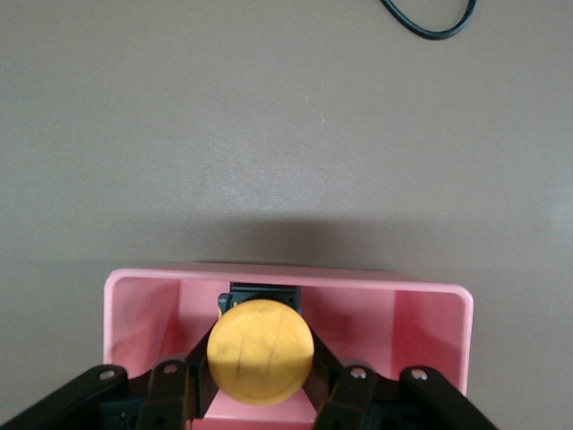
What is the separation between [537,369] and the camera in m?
0.207

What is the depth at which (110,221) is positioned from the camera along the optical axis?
0.202 metres

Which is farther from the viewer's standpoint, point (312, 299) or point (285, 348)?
point (312, 299)

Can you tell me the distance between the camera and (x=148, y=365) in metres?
0.166

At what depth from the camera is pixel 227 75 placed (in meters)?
0.202

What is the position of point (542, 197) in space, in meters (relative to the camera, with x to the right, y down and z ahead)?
(0.151, -0.011, 0.205)

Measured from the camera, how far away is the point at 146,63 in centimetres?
20.1

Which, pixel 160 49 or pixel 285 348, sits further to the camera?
pixel 160 49

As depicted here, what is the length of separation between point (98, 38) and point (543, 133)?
26.9 centimetres

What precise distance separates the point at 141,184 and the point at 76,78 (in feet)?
0.239

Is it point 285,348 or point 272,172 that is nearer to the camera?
point 285,348

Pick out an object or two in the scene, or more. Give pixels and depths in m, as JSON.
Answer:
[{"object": "round yellow cap", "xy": [260, 352], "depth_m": 0.121}, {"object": "pink bin", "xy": [430, 309], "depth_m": 0.162}]

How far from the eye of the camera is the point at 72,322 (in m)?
0.203

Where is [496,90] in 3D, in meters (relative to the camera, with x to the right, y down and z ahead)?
(0.123, -0.075, 0.204)

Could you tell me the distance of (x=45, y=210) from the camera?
20.2 centimetres

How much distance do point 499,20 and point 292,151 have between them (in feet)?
0.477

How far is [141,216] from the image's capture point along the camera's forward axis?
20.2cm

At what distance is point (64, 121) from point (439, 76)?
222 millimetres
